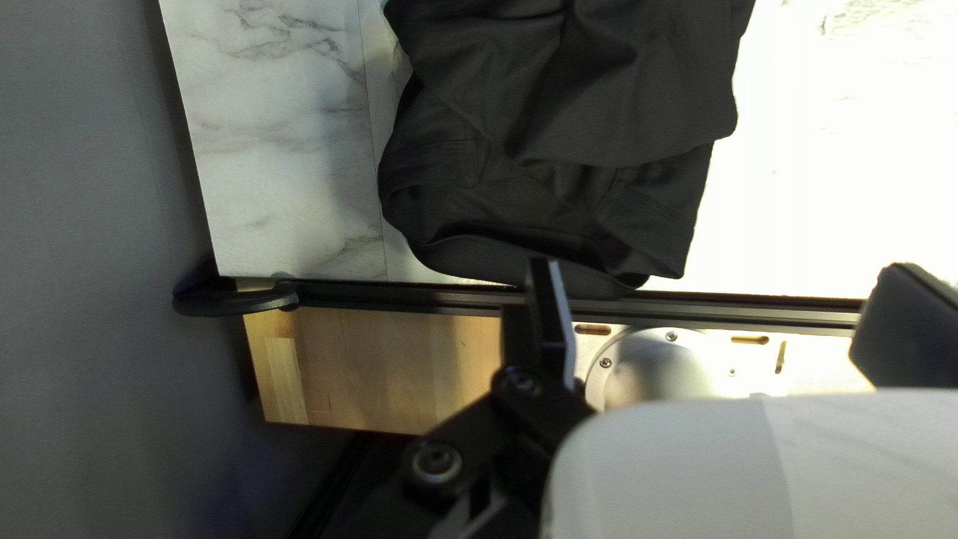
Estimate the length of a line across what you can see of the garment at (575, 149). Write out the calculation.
Real size ≈ 21.1 cm
Edges: (385, 149), (711, 149)
Size in the image = 711 − 385 = 326 px
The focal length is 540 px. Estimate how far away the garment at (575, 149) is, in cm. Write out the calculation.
Distance = focal length × real size ÷ size in the image = 540 × 21.1 ÷ 326 = 35.0 cm
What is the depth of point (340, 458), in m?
0.78
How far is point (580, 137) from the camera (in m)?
0.34
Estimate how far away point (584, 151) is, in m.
0.35
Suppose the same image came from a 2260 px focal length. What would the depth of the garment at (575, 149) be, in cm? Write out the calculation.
Distance = focal length × real size ÷ size in the image = 2260 × 21.1 ÷ 326 = 146.3 cm
